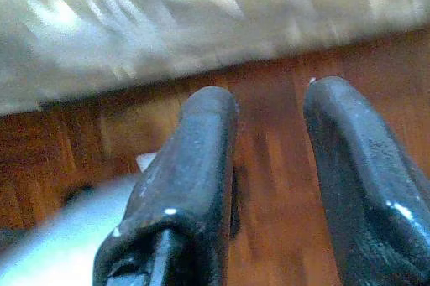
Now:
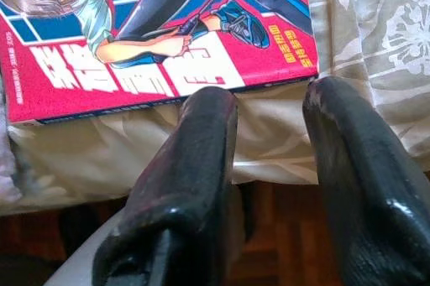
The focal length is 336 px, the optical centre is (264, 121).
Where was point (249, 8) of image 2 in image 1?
out of view
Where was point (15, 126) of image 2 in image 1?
out of view
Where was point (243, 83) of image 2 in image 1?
out of view
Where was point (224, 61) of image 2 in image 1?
out of view
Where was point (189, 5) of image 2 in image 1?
out of view
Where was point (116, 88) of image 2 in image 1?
out of view
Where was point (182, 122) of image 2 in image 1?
on the gripper
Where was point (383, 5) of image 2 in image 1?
out of view
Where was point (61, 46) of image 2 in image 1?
out of view
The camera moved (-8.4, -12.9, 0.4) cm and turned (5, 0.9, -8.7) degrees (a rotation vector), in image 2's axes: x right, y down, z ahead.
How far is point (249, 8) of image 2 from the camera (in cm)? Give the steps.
In image 1: out of view, so can't triangulate
Depth by eye ≈ 22.9 cm
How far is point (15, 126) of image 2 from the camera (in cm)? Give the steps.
In image 1: out of view, so can't triangulate
Depth by eye ≈ 23.7 cm
